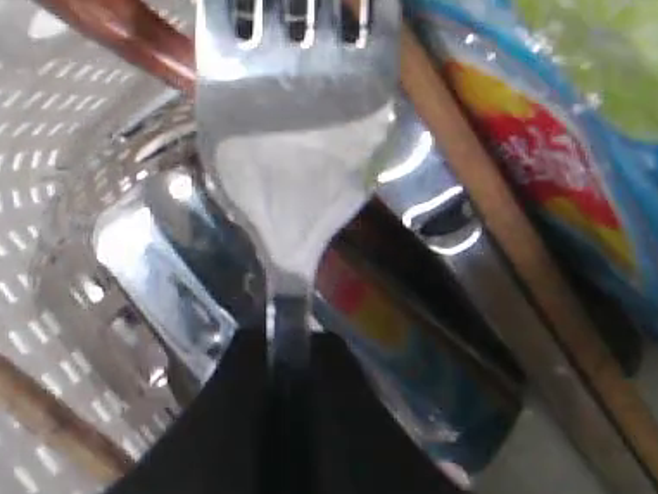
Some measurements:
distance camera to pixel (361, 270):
15 centimeters
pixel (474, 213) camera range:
14 centimeters
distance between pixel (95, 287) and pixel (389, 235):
5 centimeters
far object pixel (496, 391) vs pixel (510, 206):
Pixel (496, 391)
